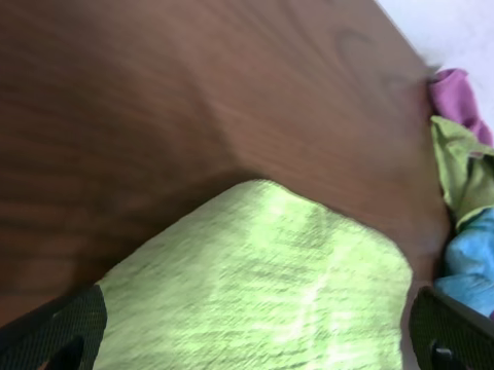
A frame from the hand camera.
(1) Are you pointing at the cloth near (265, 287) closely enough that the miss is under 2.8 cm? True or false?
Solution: False
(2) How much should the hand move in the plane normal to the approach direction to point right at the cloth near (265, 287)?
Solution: 0.6 cm right and 6.0 cm down.
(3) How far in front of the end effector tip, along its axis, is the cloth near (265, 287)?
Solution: Roughly 7.1 cm.
